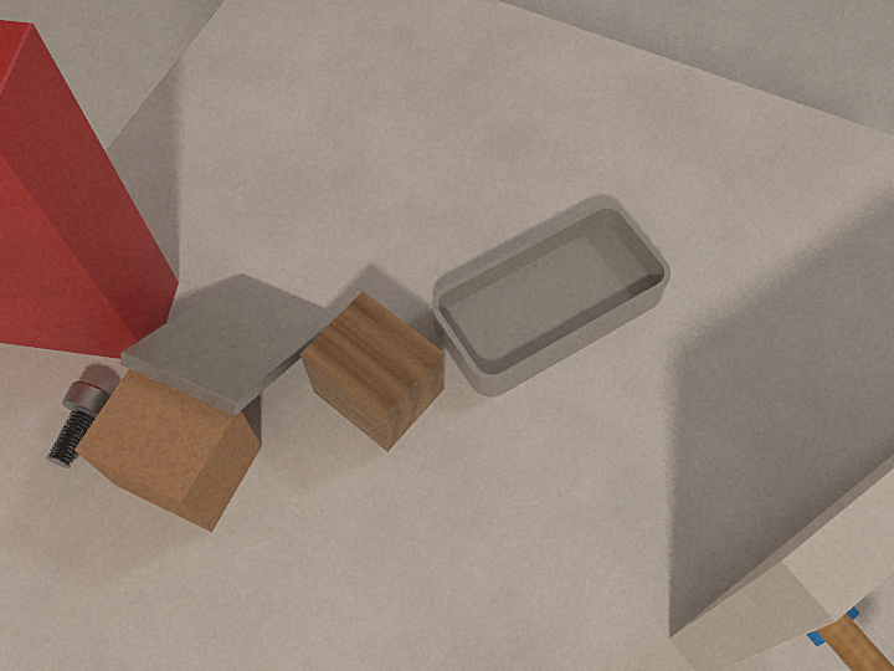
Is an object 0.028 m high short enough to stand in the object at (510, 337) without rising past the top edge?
no
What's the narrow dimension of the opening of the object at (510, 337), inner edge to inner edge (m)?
0.050
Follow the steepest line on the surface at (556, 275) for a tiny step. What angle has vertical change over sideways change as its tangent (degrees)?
0
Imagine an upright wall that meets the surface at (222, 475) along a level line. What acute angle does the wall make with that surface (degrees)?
0
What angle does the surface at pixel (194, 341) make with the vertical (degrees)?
54
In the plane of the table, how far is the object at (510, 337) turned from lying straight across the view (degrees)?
31
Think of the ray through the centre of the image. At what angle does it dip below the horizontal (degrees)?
64
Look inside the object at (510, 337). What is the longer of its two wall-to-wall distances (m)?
0.107
